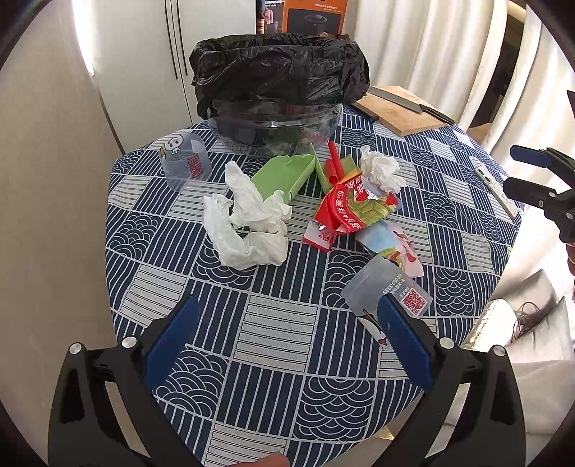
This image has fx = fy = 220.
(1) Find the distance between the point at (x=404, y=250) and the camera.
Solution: 21.5 centimetres
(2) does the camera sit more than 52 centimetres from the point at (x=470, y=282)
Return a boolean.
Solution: false
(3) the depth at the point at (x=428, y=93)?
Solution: 75.4 centimetres
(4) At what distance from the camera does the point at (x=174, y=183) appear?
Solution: 29.2 centimetres
